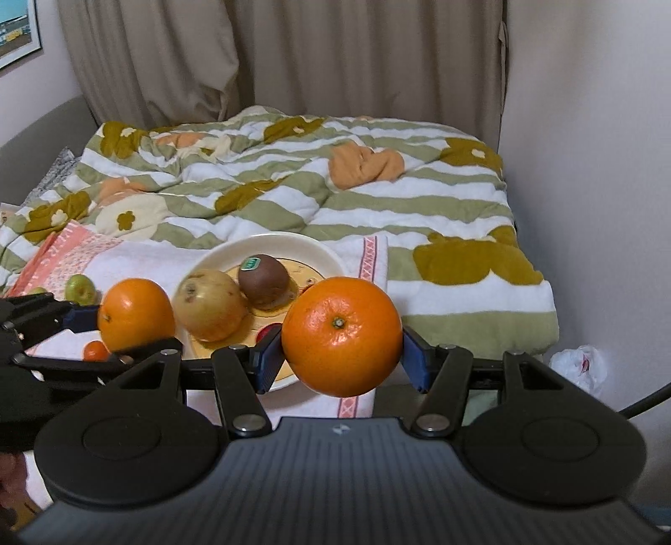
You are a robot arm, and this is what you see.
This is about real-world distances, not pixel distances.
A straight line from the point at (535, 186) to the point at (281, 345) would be 38.4 inches long.
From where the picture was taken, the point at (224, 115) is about 50.8 inches away.
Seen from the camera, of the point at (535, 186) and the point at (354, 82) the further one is the point at (354, 82).
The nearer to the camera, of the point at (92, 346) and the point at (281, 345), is the point at (281, 345).
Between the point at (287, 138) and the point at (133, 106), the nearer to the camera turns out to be the point at (287, 138).
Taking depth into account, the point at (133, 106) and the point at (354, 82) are 45.8 inches apart.
